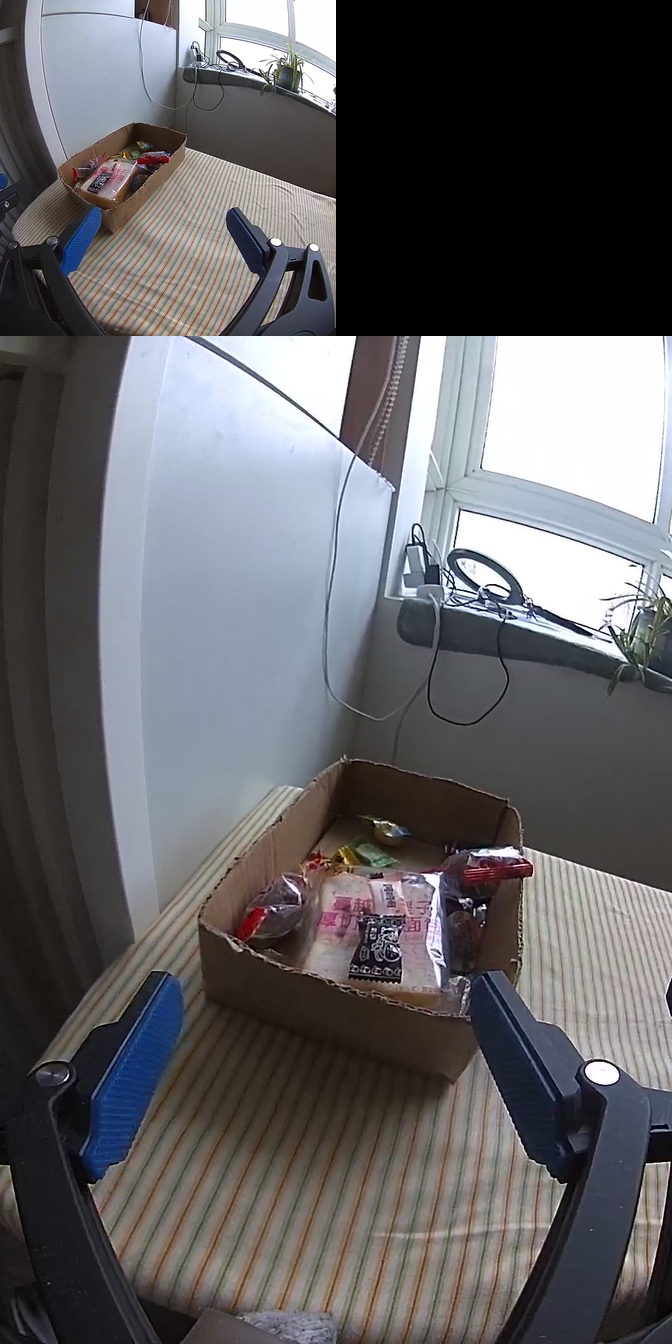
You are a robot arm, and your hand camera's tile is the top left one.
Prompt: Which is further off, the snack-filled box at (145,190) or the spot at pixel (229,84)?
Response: The farther one is the spot at pixel (229,84).

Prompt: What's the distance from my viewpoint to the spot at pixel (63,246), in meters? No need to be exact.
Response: The camera is 0.06 meters from the spot at pixel (63,246).

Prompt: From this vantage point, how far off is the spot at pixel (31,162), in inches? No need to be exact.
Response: Roughly 13 inches.

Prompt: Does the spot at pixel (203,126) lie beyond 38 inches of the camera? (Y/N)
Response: N

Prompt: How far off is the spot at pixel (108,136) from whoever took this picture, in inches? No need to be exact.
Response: Looks like 14 inches.

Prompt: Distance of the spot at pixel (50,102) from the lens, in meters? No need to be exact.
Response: Looks like 0.25 meters.

